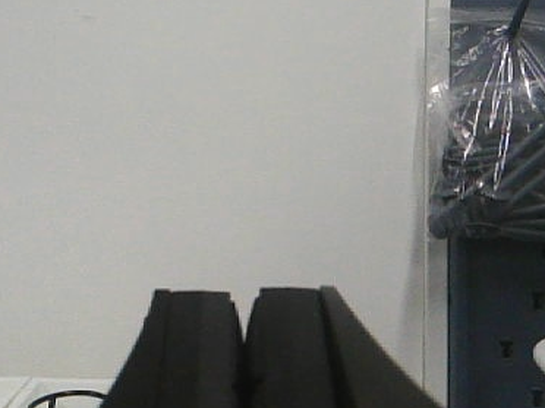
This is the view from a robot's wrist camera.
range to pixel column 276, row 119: 0.854 m.
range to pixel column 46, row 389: 0.808 m.
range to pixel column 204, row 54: 0.845 m.
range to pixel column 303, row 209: 0.866 m.
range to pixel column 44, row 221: 0.864 m.
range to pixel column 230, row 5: 0.839 m.
